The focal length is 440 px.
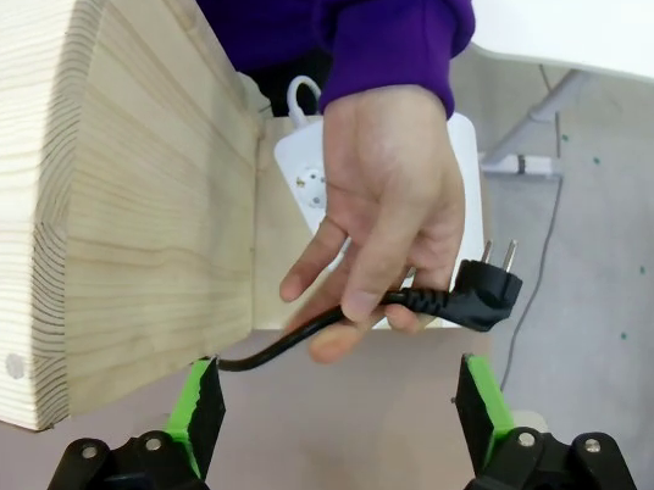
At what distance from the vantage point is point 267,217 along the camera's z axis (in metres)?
0.395

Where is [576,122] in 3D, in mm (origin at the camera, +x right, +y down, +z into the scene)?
(854, -421, 1309)

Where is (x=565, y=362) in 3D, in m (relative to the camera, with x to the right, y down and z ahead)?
(0.765, 0.377, 1.243)

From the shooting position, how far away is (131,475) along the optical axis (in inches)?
3.42

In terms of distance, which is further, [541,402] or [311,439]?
[541,402]

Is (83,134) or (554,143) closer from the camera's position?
(83,134)

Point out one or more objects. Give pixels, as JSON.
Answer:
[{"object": "plug", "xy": [481, 293]}]

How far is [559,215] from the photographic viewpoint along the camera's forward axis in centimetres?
128.6

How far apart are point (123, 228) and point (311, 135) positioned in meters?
0.225

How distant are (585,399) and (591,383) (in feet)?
0.185

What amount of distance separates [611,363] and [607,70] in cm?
116.2

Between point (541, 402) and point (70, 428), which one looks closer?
point (70, 428)

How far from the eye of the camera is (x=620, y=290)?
1249mm

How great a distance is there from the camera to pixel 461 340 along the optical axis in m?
0.424

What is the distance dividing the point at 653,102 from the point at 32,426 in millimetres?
1884

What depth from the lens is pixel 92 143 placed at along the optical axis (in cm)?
13.2

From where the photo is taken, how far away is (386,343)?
1.407 feet

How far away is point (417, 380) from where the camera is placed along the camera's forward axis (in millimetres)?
423
